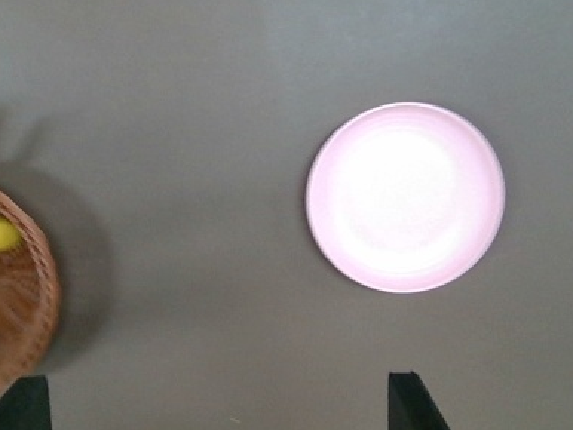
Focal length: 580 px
- What's the distance to the spot at (248,46) from the camera position?
A: 32.6 centimeters
B: 57.9 centimeters
- B
- the camera and the spot at (259,206) more than 39 centimeters apart?
A: Yes
B: No
- A
- The spot at (190,63) closer than 140 centimeters to the lens?
A: Yes
B: No
- A
- For the log: distance between the spot at (190,63) and the spot at (248,46)?
A: 4.1 centimeters
B: 6.2 centimeters
C: 2.7 centimeters
D: 1.7 centimeters
- B
